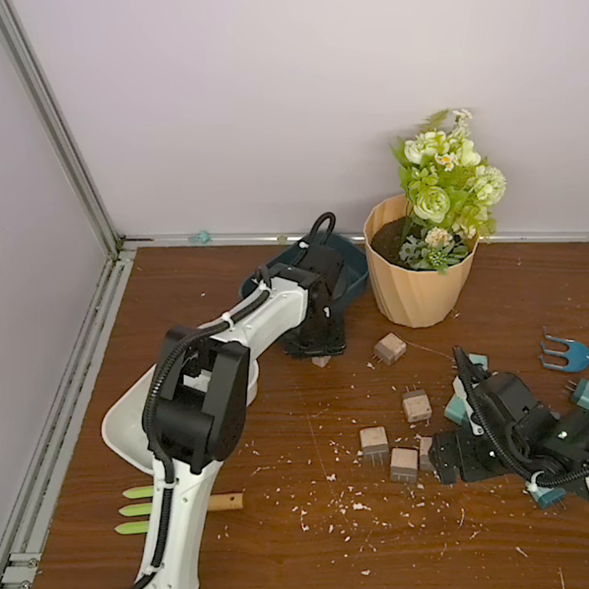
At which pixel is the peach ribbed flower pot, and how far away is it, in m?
(412, 296), 0.991 m
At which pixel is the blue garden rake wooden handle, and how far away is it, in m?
(579, 357), 1.047 m
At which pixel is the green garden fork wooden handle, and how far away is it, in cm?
(218, 502), 86.5 cm
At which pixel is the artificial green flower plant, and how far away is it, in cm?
(453, 192), 92.1 cm
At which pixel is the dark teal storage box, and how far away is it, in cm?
(352, 259), 112.7 cm
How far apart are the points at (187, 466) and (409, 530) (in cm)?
39.6
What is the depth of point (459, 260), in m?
0.957
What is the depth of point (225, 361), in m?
0.590
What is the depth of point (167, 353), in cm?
60.8
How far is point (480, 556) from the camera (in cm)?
83.0
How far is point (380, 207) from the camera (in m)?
1.037
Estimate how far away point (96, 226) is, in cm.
119.9
